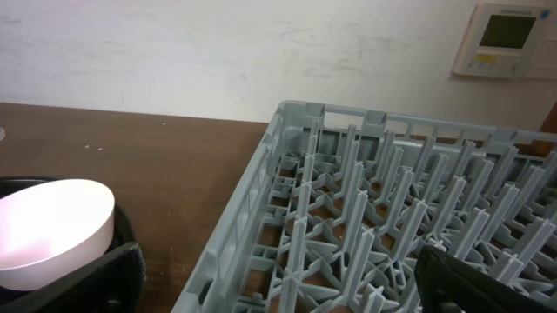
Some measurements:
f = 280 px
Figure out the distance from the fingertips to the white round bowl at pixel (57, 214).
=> 13.0 in
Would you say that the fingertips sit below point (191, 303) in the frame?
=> no
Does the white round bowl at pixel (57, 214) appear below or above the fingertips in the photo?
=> above
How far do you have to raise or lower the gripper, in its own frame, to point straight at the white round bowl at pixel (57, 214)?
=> down: 4.7 in
